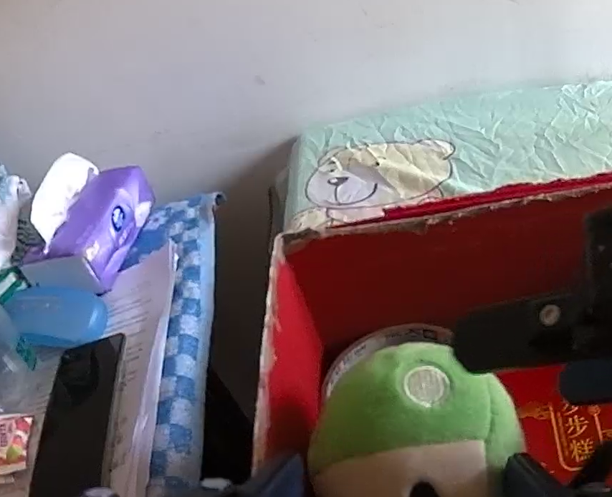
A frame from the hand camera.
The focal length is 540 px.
The plush at (425, 465) or the red box at (285, 358), farther from camera?
Answer: the red box
Length of the straight line joining the spot at pixel (91, 343) and the plush at (425, 465)? A rough figure will do.
Answer: 395 millimeters
Report the depth value at the spot at pixel (353, 266). A rough figure will do.
Answer: 248 millimeters
